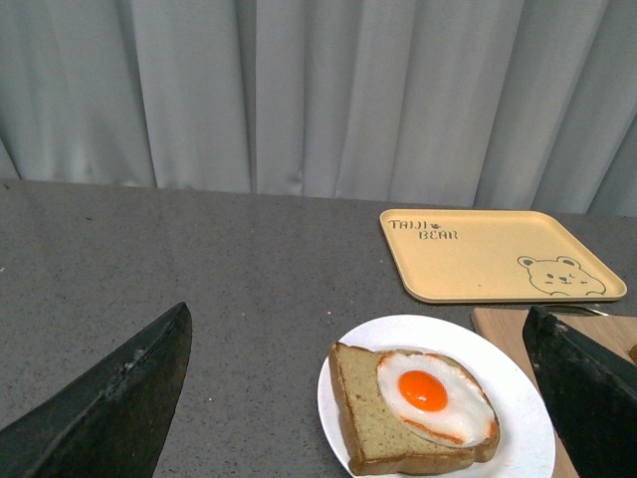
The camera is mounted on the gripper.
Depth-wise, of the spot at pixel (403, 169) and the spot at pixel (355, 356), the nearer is the spot at pixel (355, 356).
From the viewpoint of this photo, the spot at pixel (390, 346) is four hundred eight millimetres away.
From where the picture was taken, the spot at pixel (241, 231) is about six hundred twenty-four millimetres away.
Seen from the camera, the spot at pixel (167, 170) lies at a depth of seven hundred sixteen millimetres.
